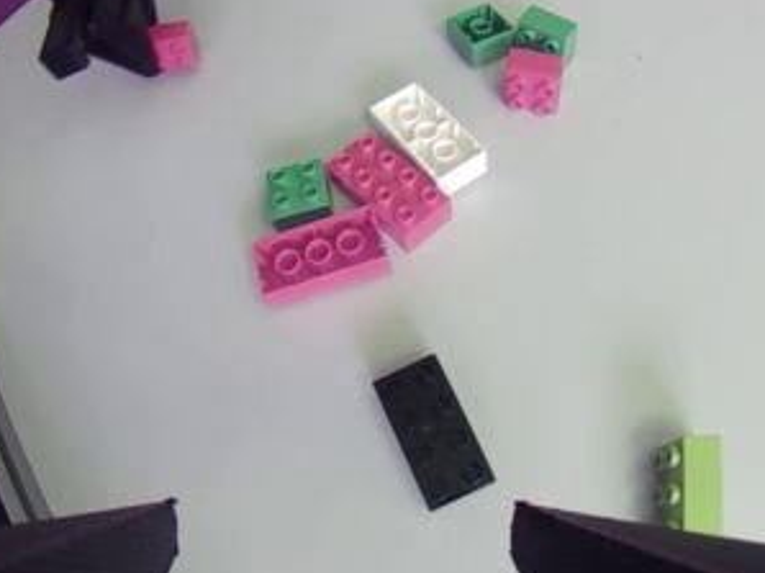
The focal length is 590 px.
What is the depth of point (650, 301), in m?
0.263
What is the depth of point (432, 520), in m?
0.258
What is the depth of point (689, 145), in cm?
28.0
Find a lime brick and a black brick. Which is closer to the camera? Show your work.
Lime brick: pixel (691, 479), depth ≈ 21.0 cm
Black brick: pixel (435, 430), depth ≈ 25.0 cm
Depths: 21.0 < 25.0
Closer to the camera: lime brick
